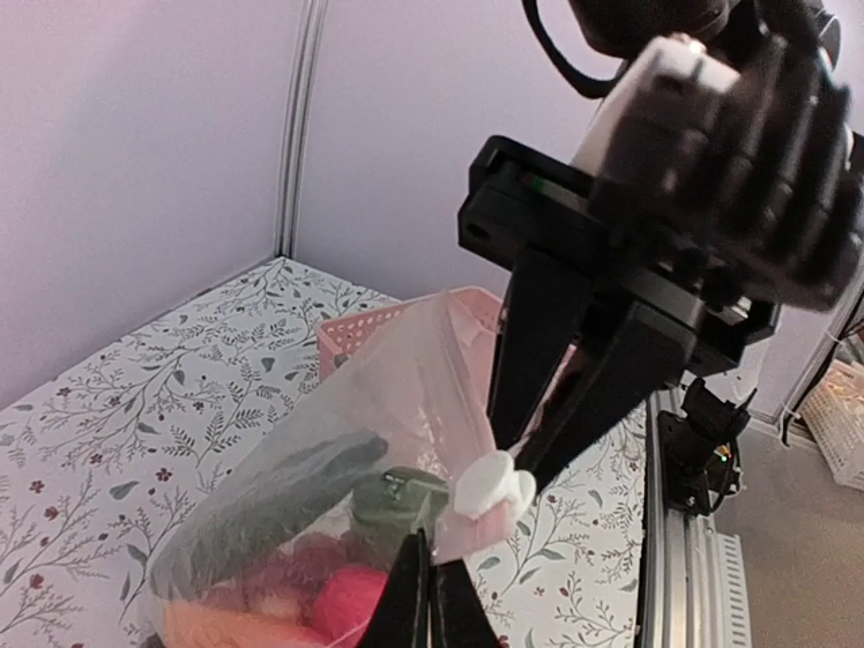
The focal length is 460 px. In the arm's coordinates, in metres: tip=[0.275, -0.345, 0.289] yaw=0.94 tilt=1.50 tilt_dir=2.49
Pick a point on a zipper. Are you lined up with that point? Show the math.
Zipper: at (456, 528)
Going straight down, the gripper lands at: (429, 550)
Gap right in the image ≈ 0.003 m
Gap up in the image ≈ -0.003 m
Image right, in the arm's axes = (cos(yaw), sin(yaw)) = (cos(0.94), sin(0.94)) = (0.590, 0.808)
Image up, in the arm's axes = (-sin(yaw), cos(yaw)) = (-0.808, 0.590)
Move = gap right × image right + gap up × image up = 0.003 × (0.590, 0.808) + (-0.003) × (-0.808, 0.590) = (0.004, 0.001) m
Goal = tip + move = (0.275, -0.345) + (0.004, 0.001) = (0.279, -0.344) m
Length of the move = √(0.004² + 0.001²) = 0.004 m
Lined up (within 0.02 m)? 0.004 < 0.02, so yes
